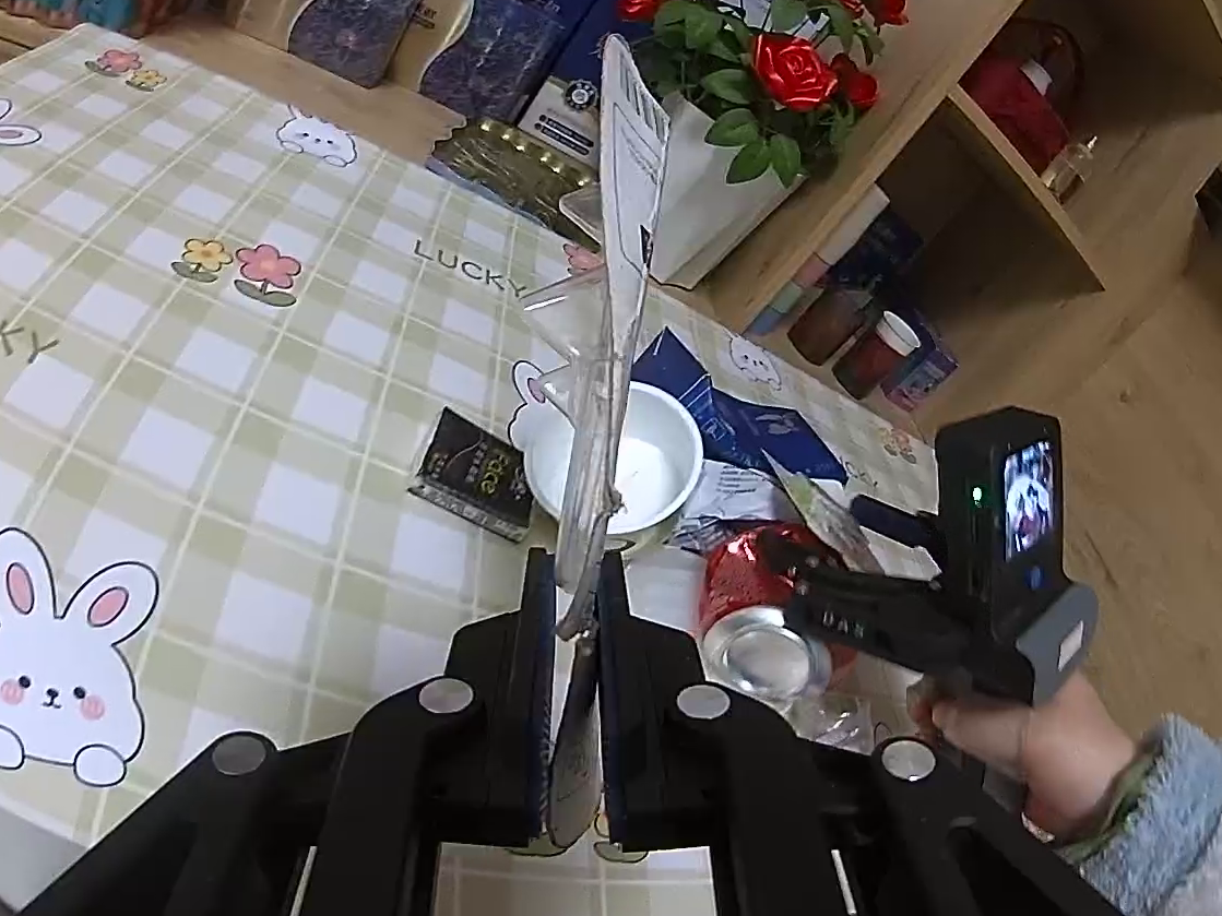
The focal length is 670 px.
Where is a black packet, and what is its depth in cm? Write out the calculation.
Pixel: (476, 473)
Edge pixels: (425, 449), (533, 499)
Apparent span = √((533 − 425)² + (499 − 449)²) = 119 px
True span ≈ 6.2 cm
Depth = focal length × true span ÷ apparent span = 670 × 6.2 ÷ 119 = 34.9 cm
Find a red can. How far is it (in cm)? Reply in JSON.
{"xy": [759, 609], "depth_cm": 30.3}
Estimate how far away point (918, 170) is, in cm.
94.2
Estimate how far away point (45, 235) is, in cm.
28.5
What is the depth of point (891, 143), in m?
0.59
